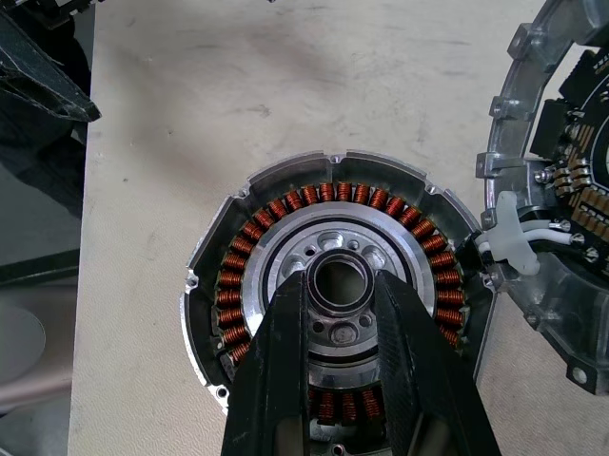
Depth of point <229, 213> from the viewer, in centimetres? 12.0 centimetres
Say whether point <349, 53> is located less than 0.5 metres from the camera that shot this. Yes
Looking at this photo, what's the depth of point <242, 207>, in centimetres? 12.2 centimetres
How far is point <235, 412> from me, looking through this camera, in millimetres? 61 millimetres
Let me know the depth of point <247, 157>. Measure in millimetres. 170 millimetres
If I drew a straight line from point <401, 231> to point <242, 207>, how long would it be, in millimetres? 50 millimetres
